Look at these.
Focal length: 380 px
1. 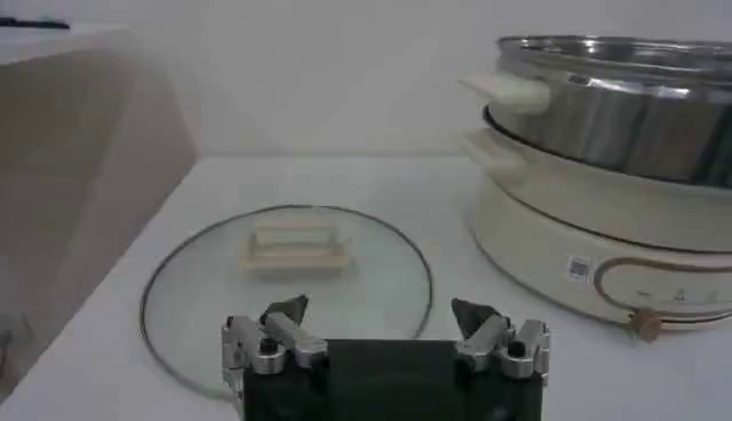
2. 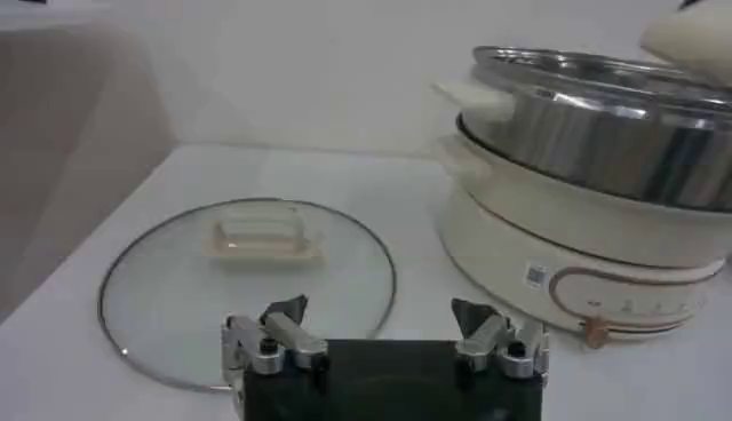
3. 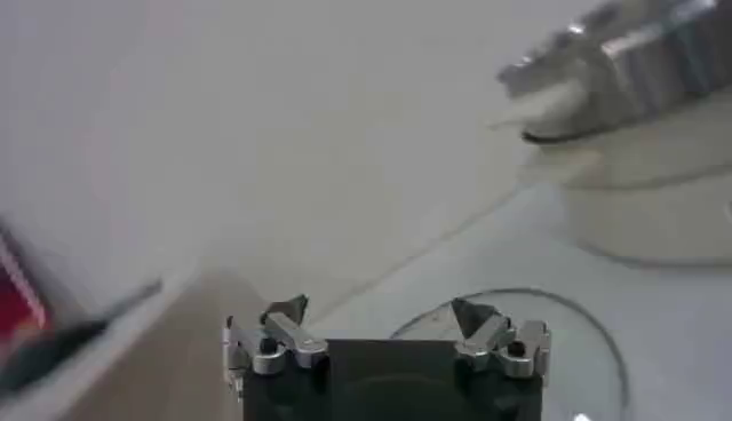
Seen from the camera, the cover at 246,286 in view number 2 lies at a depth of 37.6 centimeters.
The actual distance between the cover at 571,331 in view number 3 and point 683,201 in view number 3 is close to 14.1 centimeters.
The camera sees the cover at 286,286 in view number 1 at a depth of 38.4 centimeters.
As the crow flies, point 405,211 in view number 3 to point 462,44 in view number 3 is 29.5 centimeters.
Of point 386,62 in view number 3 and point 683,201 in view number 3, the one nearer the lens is point 683,201 in view number 3.
